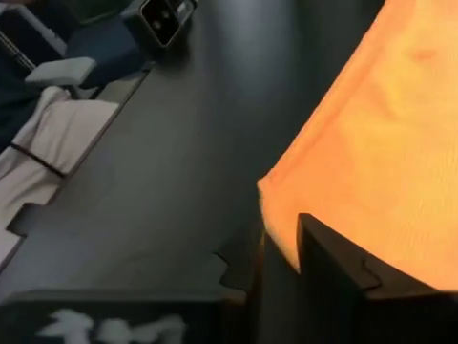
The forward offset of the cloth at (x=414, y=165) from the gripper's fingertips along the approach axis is 6.2cm.
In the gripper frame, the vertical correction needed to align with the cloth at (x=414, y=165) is 0.1cm up.
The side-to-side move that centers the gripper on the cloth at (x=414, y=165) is 7.8cm to the right.
